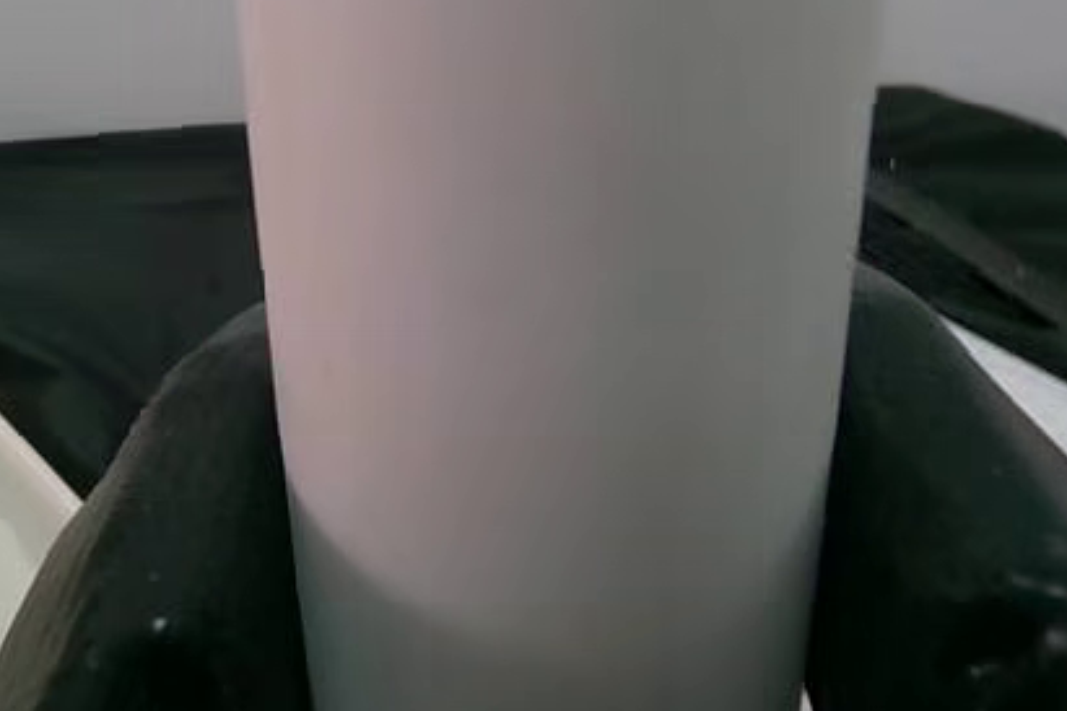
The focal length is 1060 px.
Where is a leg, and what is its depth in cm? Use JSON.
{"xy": [564, 255], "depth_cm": 5.4}
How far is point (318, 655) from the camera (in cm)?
6.7
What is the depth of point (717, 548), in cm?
5.9
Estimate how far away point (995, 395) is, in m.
0.066
